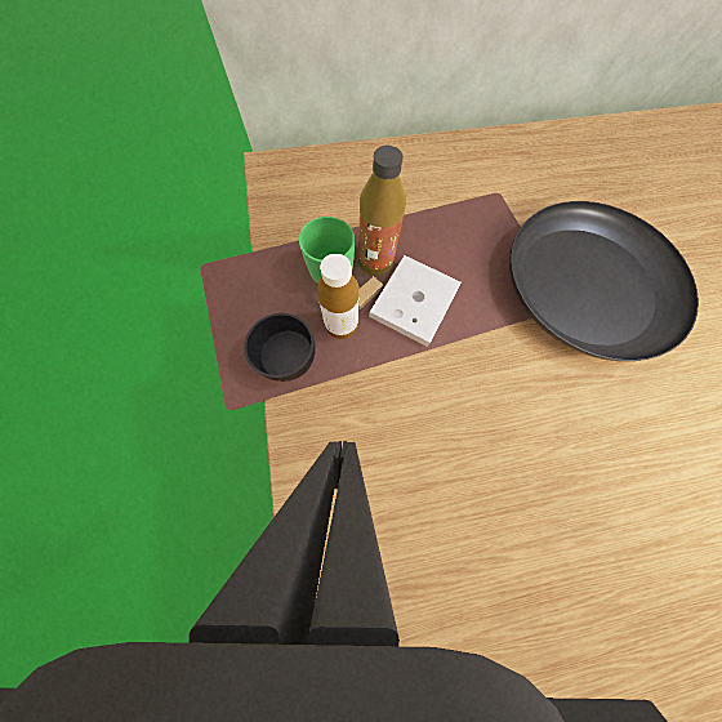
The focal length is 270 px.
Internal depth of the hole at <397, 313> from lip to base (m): 0.005
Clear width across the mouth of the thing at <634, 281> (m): 0.263
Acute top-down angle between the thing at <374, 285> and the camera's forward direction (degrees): 40
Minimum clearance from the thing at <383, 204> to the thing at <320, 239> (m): 0.008
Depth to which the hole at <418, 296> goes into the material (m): 0.013
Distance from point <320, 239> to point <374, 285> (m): 0.105
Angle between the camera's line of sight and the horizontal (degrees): 73
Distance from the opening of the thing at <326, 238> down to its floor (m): 0.063
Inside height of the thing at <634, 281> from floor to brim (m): 0.027
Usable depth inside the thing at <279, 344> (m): 0.039
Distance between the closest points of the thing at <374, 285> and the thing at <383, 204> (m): 0.010
